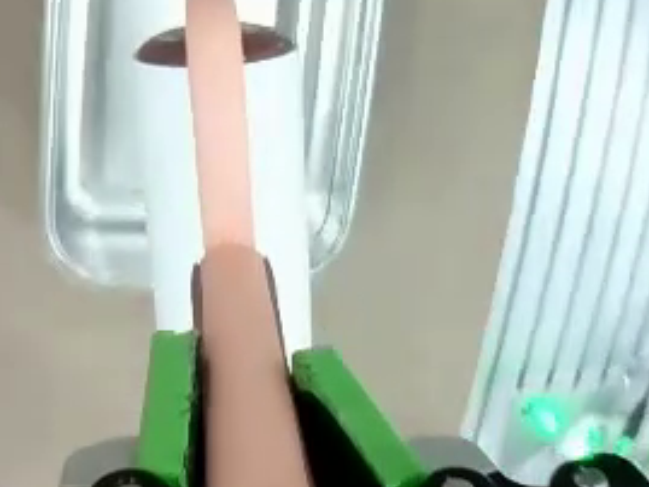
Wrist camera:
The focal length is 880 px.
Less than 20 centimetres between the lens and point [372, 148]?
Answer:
Nope.
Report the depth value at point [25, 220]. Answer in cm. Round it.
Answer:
38 centimetres.
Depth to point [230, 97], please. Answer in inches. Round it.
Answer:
Close to 7 inches.
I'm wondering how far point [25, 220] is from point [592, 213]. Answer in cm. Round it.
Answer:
About 46 centimetres apart.
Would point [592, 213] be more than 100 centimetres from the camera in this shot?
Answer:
Nope.
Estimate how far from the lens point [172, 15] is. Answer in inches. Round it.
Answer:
About 14 inches.
